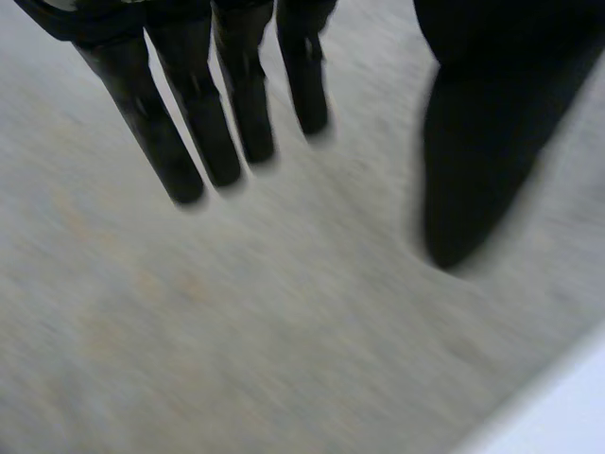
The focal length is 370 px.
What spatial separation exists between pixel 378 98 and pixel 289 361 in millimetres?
452

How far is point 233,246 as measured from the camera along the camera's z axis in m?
0.560

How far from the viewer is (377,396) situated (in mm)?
519

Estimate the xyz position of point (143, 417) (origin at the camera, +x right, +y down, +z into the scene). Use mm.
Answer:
(-216, 253, 496)

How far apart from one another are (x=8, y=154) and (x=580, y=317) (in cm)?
92.0

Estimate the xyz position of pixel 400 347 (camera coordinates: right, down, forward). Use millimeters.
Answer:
(141, 170, 537)

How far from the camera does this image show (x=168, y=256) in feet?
1.806

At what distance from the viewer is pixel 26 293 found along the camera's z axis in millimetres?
527

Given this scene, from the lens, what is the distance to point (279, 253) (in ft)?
1.840

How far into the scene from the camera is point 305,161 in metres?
0.601

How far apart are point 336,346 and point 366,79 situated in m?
0.448

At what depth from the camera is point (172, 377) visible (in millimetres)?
510

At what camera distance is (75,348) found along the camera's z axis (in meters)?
0.512

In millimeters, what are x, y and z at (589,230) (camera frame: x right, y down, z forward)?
(464, 0, 597)

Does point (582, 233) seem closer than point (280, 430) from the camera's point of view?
No

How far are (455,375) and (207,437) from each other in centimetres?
35.6

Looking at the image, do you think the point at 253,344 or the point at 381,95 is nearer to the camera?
the point at 253,344

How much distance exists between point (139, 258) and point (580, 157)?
0.741m

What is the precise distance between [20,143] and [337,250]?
52.8cm

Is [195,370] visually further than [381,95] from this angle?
No

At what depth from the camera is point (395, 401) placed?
1.702ft
